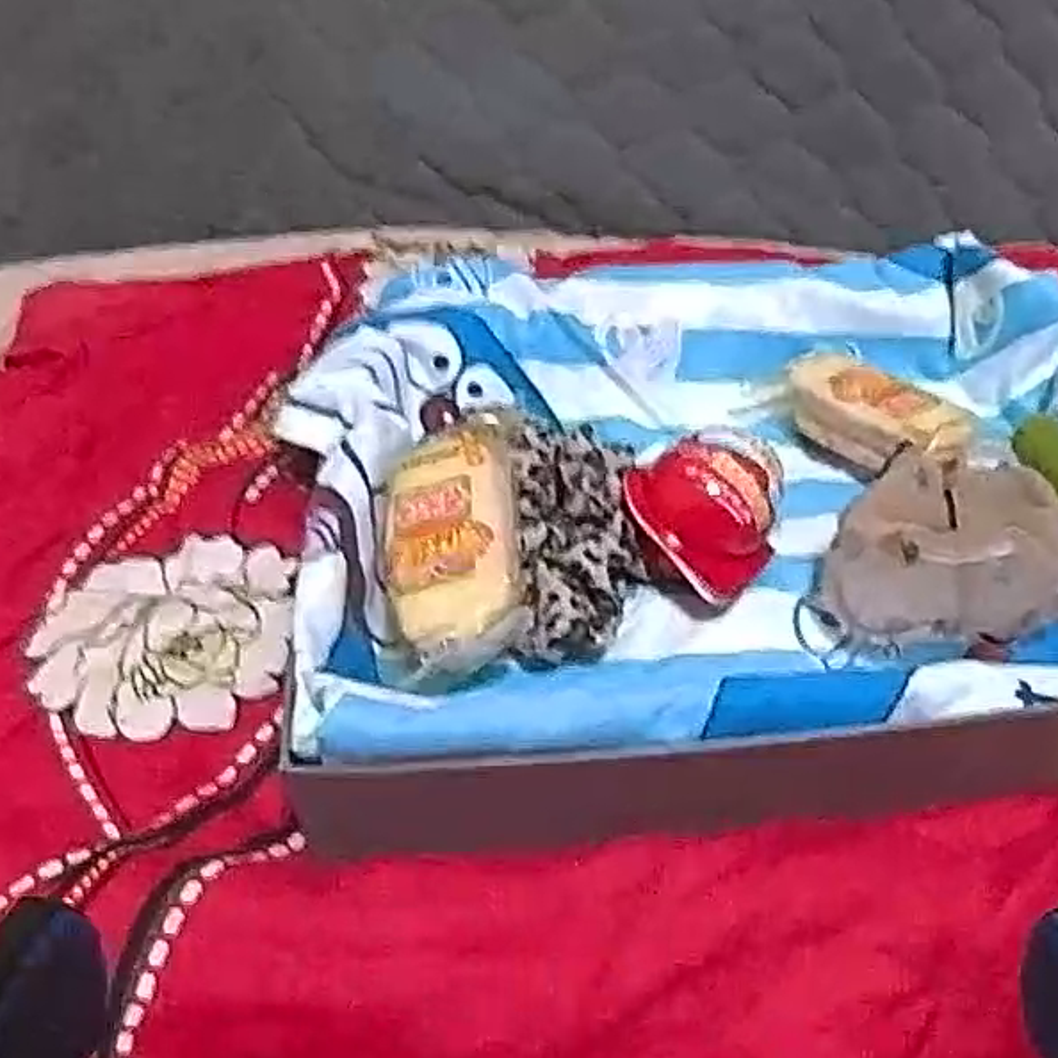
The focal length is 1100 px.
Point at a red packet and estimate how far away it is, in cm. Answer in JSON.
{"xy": [708, 510], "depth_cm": 33.8}
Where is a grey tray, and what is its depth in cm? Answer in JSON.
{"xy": [770, 768], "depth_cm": 27.4}
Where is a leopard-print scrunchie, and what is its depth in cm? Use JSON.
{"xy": [569, 537], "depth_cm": 35.3}
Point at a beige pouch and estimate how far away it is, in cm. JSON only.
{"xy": [957, 545], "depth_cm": 32.4}
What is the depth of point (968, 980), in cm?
24.1
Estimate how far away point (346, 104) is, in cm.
61.6
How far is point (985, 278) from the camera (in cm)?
42.7
